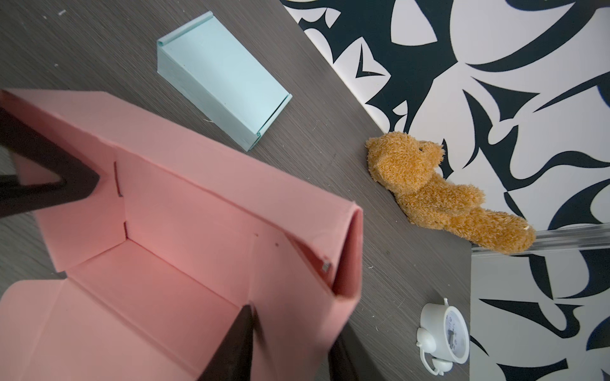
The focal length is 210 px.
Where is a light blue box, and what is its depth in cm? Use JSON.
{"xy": [204, 61], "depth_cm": 27.3}
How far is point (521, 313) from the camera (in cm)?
49.6
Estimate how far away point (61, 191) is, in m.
0.113
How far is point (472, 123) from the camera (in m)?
0.477
